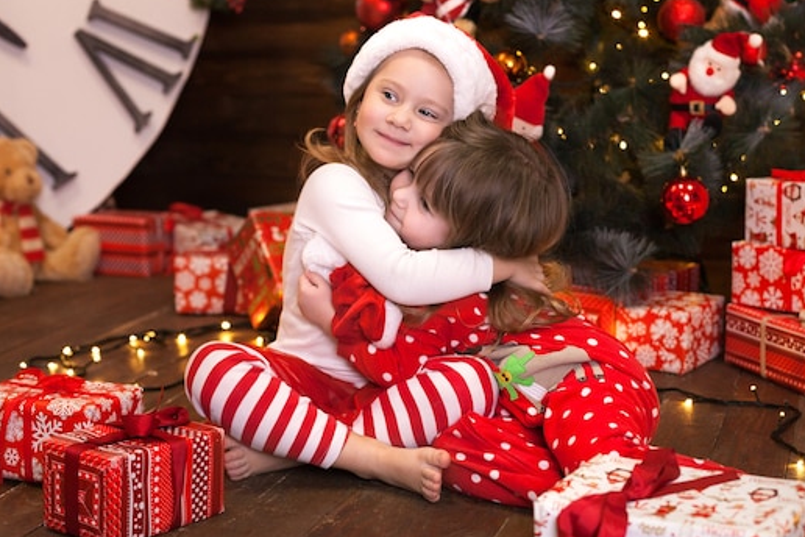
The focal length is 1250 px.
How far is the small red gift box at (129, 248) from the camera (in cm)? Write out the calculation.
Endpoints: (73, 225), (172, 230)
Actual span ≈ 26.2 cm
Apparent span = √((172 - 73)² + (230 - 225)²) = 99 px
Distance = focal length × actual span / apparent span = 1250 × 26.2 / 99 = 330.8 cm
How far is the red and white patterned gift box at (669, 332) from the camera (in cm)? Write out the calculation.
Endpoints: (614, 333), (723, 332)
Actual span ≈ 20.5 cm
Apparent span = √((723 - 614)² + (333 - 332)²) = 109 px
Distance = focal length × actual span / apparent span = 1250 × 20.5 / 109 = 235.1 cm
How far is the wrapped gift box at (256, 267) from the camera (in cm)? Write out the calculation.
Endpoints: (272, 206), (256, 329)
Actual span ≈ 27.2 cm
Apparent span = √((272 - 256)² + (329 - 206)²) = 124 px
Distance = focal length × actual span / apparent span = 1250 × 27.2 / 124 = 274.2 cm
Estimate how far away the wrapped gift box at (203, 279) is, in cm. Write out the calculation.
Endpoints: (173, 295), (241, 296)
Actual span ≈ 15.5 cm
Apparent span = √((241 - 173)² + (296 - 295)²) = 68 px
Distance = focal length × actual span / apparent span = 1250 × 15.5 / 68 = 284.9 cm
